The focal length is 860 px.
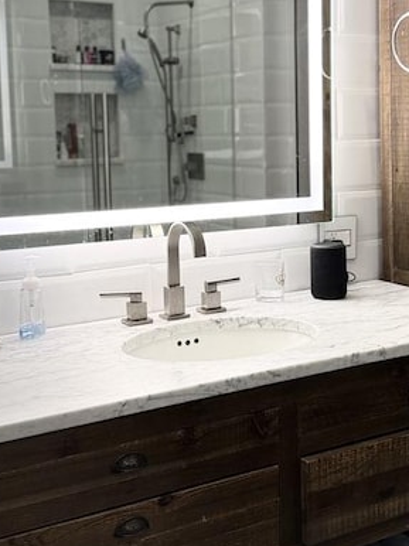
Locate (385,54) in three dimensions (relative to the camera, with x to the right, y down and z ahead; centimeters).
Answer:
(53, -64, 245)

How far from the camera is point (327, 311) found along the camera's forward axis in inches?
86.8

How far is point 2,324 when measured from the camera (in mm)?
2071

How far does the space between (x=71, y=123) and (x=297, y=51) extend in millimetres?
706

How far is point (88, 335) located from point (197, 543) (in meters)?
0.57

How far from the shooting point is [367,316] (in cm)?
213

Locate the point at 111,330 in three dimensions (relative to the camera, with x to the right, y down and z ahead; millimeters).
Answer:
(-219, 134, 2077)

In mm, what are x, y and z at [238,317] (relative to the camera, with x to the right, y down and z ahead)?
(86, 109, 2153)

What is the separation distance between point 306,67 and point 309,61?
0.02 m

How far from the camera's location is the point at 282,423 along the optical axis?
176cm

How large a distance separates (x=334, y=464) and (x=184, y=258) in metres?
0.71

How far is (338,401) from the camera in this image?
1.82 metres

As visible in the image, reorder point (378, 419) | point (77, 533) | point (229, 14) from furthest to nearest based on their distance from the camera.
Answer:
point (229, 14)
point (378, 419)
point (77, 533)

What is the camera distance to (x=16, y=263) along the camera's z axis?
2072 mm

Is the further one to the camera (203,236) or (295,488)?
(203,236)

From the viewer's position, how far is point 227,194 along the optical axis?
2.33 m

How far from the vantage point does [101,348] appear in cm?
192

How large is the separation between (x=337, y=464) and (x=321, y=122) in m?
1.02

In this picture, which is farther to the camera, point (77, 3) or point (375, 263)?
point (375, 263)

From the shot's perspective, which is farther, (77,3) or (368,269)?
(368,269)

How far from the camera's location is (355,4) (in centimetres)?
243

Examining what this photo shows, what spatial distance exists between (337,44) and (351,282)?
69 centimetres

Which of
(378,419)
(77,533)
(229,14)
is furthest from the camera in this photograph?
(229,14)
